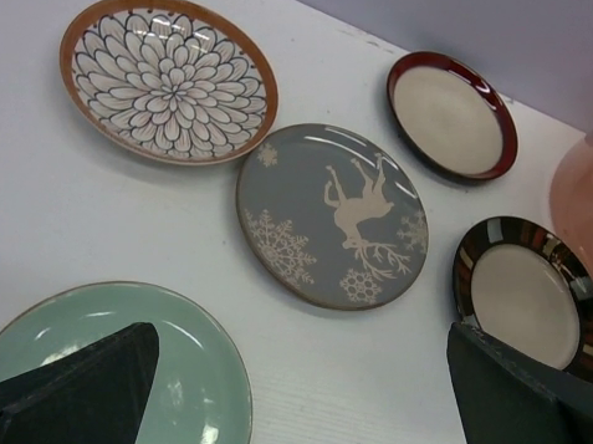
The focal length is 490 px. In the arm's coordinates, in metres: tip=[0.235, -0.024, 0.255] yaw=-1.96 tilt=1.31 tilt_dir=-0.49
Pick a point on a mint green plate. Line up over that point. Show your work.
Mint green plate: at (194, 437)
Going straight down, the gripper lands at: (188, 426)
Gap right in the picture ≈ 0.005 m
Gap up in the picture ≈ -0.008 m
Picture right, in the arm's axes = (cos(yaw), sin(yaw)) = (cos(-1.96), sin(-1.96)) = (-0.379, -0.925)
Picture up, in the arm's axes = (-sin(yaw), cos(yaw)) = (0.925, -0.379)
Move = gap right × picture right + gap up × picture up = 0.005 × (-0.379, -0.925) + (-0.008) × (0.925, -0.379) = (-0.009, -0.002) m
New position = tip + move = (0.235, -0.024) + (-0.009, -0.002) = (0.226, -0.026) m
Length of the move = √((-0.009)² + (-0.002)²) = 0.009 m
Lined up already (within 0.02 m)? 0.009 < 0.02, so yes
